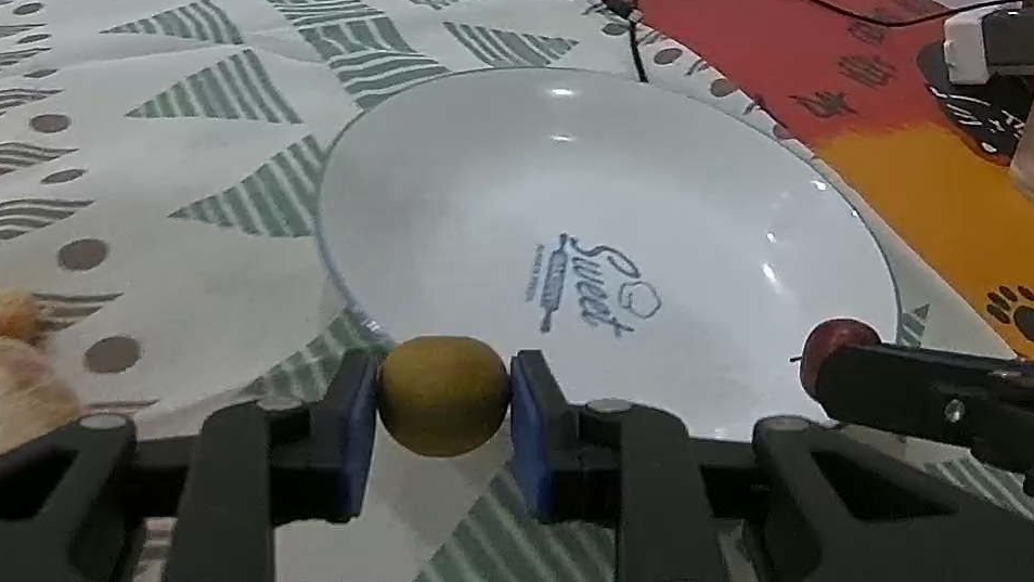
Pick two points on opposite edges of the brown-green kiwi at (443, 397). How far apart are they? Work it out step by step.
Physical size ≈ 2.1 cm
Edge pixels: (443, 336), (443, 457)
Size in pixels = 457 − 336 = 121 px
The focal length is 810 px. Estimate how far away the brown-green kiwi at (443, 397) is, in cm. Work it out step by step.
Distance from the camera = focal length × physical size / size in pixels = 810 × 2.1 / 121 = 14.1 cm
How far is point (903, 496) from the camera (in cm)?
7.4
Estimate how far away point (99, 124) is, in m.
0.328
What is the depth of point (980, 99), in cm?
52.6
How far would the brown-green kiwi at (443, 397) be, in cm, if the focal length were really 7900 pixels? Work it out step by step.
Distance from the camera = focal length × physical size / size in pixels = 7900 × 2.1 / 121 = 137.1 cm
